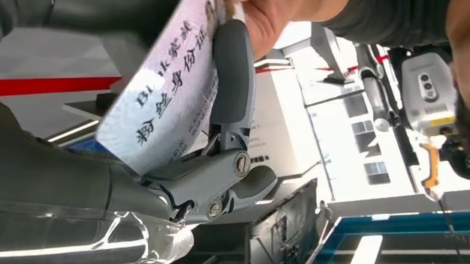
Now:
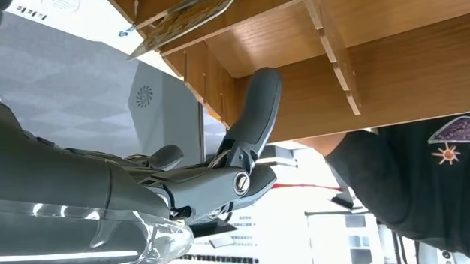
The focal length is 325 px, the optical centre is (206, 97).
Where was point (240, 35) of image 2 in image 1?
out of view
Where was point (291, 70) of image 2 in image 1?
out of view
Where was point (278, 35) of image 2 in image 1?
out of view
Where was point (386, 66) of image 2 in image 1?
out of view
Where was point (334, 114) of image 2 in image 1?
out of view
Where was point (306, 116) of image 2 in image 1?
out of view
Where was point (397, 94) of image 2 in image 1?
out of view
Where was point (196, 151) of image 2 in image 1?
hidden
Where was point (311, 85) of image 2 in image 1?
out of view
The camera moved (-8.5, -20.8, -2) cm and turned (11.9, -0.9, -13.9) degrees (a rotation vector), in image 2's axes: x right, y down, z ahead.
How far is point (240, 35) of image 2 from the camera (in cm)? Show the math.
In image 1: out of view, so can't triangulate
Depth ≈ 24.6 cm
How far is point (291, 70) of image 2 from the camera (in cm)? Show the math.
In image 1: out of view, so can't triangulate
Depth ≈ 25.9 cm
